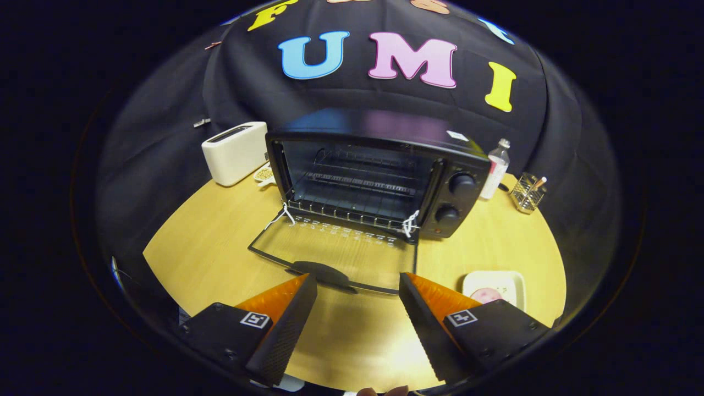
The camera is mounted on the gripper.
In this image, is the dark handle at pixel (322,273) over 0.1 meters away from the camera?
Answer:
Yes.
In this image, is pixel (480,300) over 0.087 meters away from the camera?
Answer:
Yes.
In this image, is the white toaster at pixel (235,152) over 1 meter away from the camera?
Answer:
No.
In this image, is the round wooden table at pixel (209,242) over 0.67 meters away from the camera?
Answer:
No.
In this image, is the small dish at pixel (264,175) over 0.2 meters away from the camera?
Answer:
Yes.
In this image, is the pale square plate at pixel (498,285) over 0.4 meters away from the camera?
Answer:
No.
